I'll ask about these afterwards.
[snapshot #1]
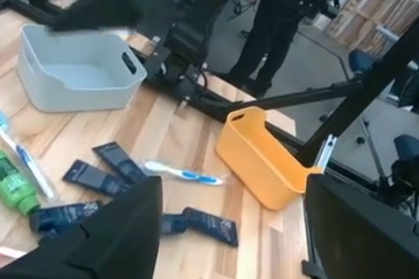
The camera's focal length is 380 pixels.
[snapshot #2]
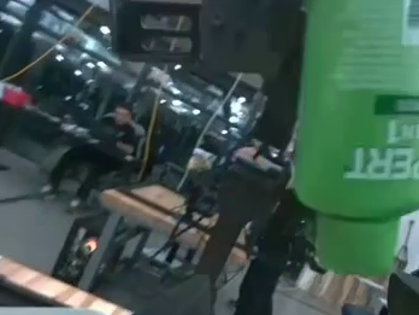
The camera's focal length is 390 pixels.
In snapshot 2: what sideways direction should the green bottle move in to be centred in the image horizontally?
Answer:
left
